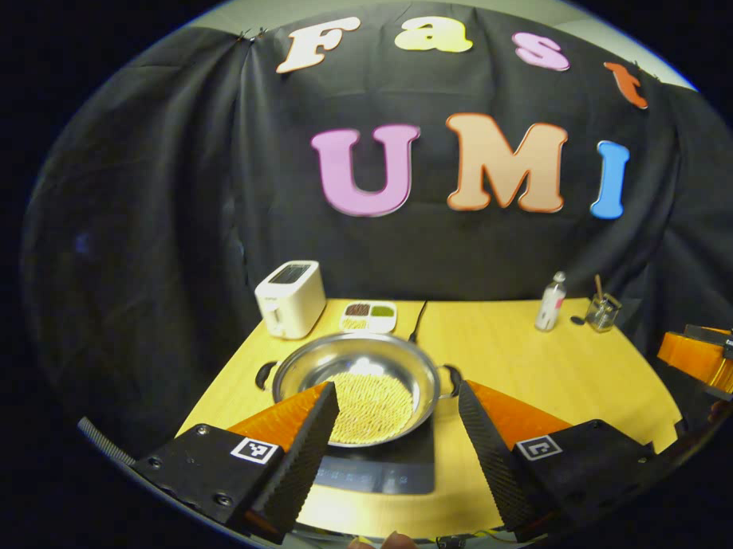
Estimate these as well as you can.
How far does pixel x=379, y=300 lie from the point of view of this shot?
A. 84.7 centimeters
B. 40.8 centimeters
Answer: A
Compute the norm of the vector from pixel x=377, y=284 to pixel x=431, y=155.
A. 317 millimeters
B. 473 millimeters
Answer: B
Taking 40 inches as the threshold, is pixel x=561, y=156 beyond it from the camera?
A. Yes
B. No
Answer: B
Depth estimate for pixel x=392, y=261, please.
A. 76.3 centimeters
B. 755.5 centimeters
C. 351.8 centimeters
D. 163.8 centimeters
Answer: A
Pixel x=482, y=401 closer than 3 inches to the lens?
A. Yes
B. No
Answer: B
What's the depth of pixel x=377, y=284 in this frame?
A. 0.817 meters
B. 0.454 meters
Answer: A
